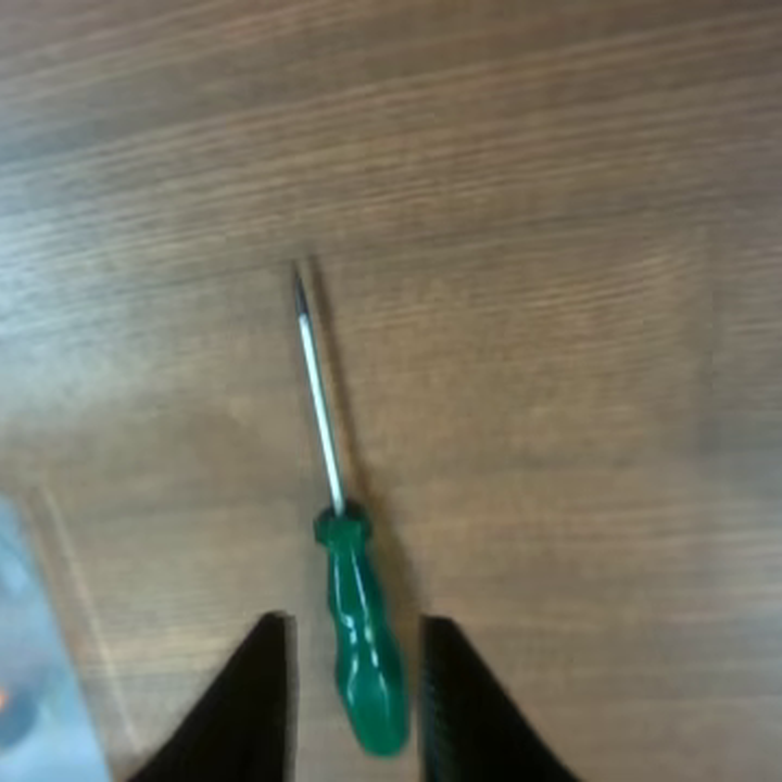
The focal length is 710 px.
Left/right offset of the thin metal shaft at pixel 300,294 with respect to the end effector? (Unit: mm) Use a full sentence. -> Lining my fingers up with the thin metal shaft at pixel 300,294 takes a sideways move of 15 mm to the left.
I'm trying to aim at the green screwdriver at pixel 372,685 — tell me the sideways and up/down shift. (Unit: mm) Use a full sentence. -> The gripper is lined up with the green screwdriver at pixel 372,685 once it moves 3 mm to the right and 79 mm down.
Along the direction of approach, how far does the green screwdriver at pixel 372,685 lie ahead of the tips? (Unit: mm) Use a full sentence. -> Counting only the direction the gripper points, the green screwdriver at pixel 372,685 is ahead of the jaw tips by 66 mm.
